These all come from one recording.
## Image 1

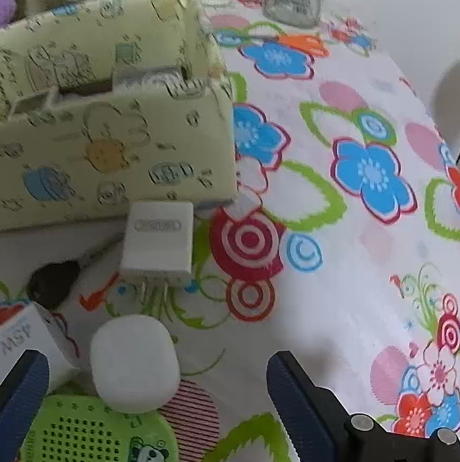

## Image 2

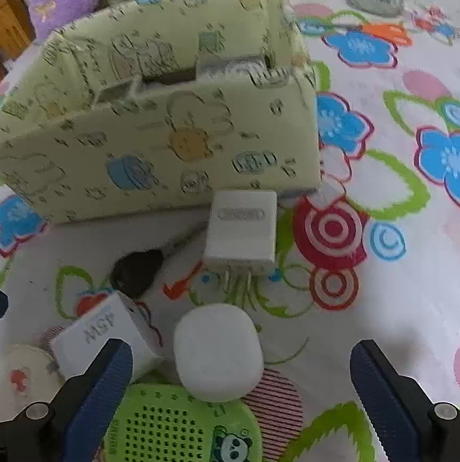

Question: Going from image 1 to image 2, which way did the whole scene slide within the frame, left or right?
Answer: right

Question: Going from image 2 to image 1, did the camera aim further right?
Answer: yes

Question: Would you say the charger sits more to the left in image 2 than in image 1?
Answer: no

